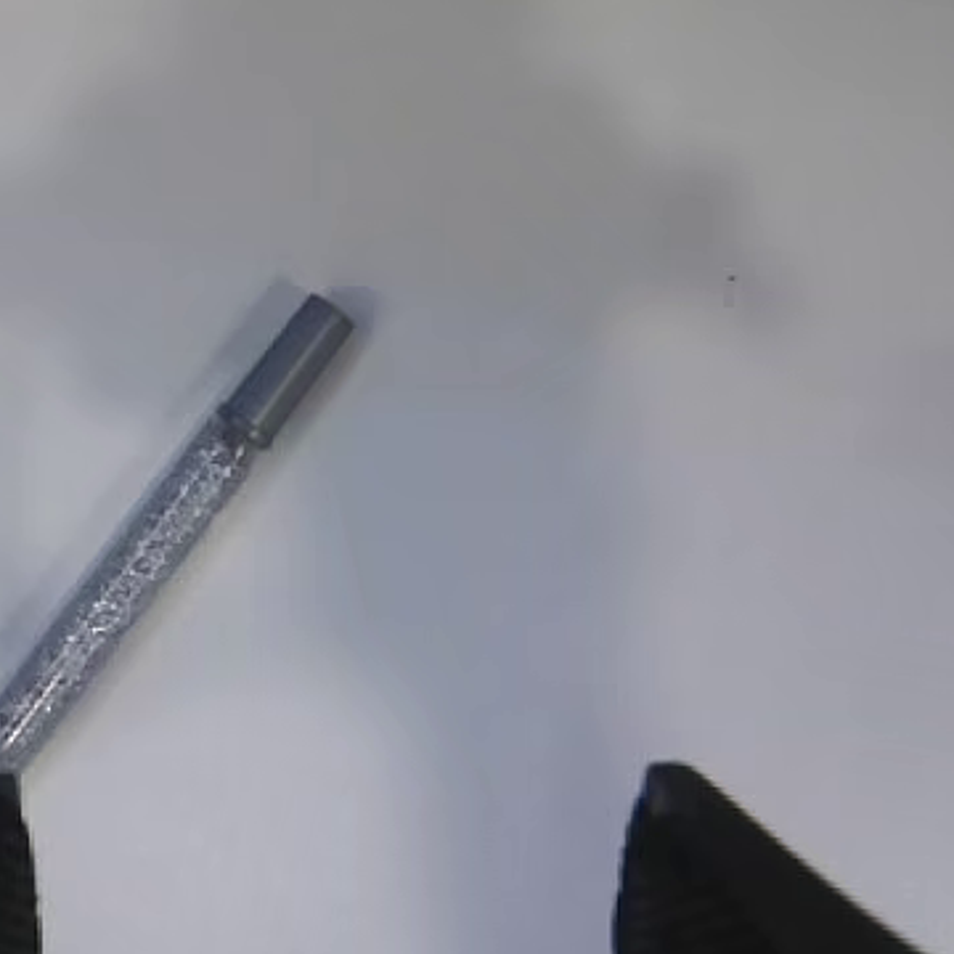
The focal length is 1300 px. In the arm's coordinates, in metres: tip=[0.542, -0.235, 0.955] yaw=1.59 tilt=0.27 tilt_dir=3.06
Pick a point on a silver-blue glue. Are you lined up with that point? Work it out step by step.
Silver-blue glue: pixel (149, 544)
Going straight down, the gripper lands at: (287, 536)
Gap right in the image ≈ -0.029 m
Gap up in the image ≈ 0.000 m
Image right, in the arm's axes = (cos(yaw), sin(yaw)) = (cos(1.59), sin(1.59)) = (-0.019, 1.000)
Image up, in the arm's axes = (-sin(yaw), cos(yaw)) = (-1.000, -0.019)
Move = gap right × image right + gap up × image up = -0.029 × (-0.019, 1.000) + 0.000 × (-1.000, -0.019) = (0.001, -0.029) m
Goal = tip + move = (0.542, -0.235) + (0.001, -0.029) = (0.543, -0.264) m
Length of the move = √(0.001² + (-0.029)²) = 0.029 m
Lined up (within 0.02 m)? 0.029 ≥ 0.02, so no
